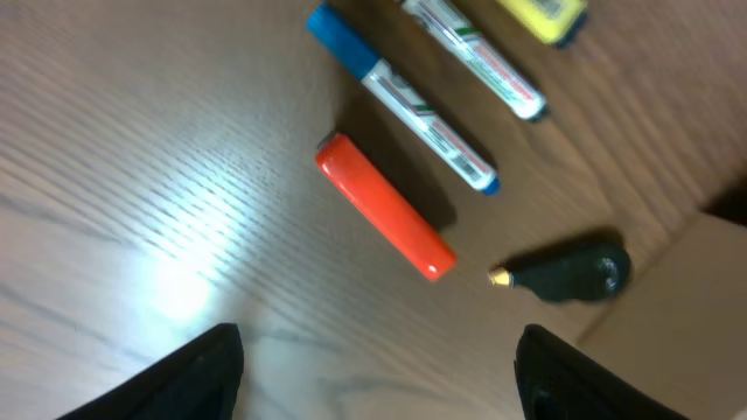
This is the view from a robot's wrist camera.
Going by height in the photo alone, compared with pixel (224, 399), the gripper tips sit higher.
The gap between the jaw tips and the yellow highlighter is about 7 inches.
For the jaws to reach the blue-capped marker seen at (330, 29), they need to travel 1 inch left, 3 inches up and 5 inches forward.
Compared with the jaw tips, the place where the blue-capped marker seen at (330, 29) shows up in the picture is higher.
